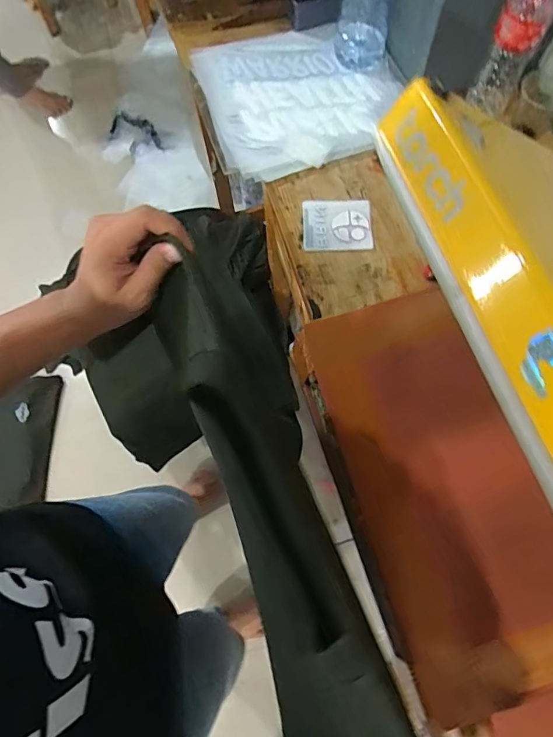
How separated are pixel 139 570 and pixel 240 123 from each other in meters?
0.67

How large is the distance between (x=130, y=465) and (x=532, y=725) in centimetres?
124.6

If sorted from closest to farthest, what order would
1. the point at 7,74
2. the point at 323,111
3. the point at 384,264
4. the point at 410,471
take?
the point at 410,471
the point at 384,264
the point at 323,111
the point at 7,74

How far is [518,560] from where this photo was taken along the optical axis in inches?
16.25

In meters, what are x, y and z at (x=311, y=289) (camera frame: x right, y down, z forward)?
(0.050, -0.115, 0.668)

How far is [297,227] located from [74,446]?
3.637 ft

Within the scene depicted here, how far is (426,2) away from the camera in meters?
0.65

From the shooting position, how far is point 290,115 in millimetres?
762

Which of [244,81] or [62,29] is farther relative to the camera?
[62,29]

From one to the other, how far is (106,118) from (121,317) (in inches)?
80.47

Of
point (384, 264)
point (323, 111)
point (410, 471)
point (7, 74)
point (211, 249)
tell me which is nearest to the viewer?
point (410, 471)

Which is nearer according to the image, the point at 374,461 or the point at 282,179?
the point at 374,461

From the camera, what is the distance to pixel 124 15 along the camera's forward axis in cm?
195.3

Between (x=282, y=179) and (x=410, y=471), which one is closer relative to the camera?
(x=410, y=471)

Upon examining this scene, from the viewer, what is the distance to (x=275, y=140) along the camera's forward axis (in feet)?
2.44

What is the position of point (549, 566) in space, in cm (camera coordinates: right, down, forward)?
(24.1, 17.5, 40.6)

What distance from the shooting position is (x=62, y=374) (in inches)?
57.98

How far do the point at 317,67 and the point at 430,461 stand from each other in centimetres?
70.7

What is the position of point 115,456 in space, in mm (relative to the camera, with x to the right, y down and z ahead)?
(-516, 281, 1472)

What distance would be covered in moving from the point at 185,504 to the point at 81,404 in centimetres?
82.9

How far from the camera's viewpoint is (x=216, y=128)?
771 millimetres

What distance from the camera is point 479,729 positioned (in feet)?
1.55

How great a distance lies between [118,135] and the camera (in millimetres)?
1767
